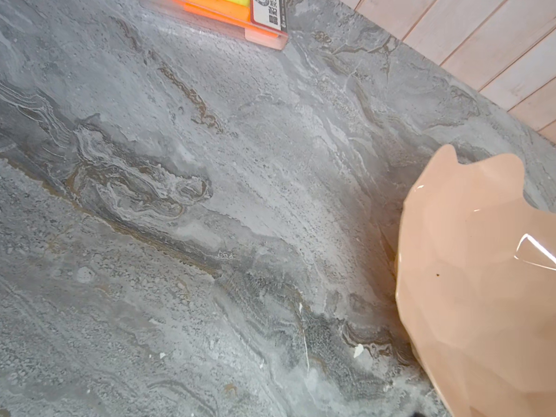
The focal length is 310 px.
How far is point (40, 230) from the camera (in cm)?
19.8
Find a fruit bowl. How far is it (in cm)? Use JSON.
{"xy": [511, 341], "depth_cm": 29.8}
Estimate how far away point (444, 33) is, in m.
0.391
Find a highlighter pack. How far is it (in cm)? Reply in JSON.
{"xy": [233, 2], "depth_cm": 28.5}
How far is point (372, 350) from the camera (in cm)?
26.4
